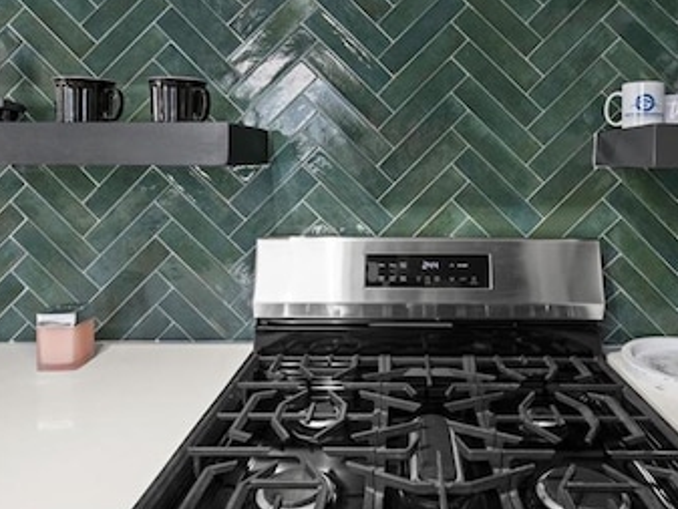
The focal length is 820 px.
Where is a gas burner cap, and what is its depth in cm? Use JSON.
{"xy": [582, 495], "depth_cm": 97.5}
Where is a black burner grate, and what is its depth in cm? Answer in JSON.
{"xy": [435, 461], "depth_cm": 103.2}
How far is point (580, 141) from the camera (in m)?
1.530
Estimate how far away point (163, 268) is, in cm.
152.4
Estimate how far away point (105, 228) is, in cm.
151.9
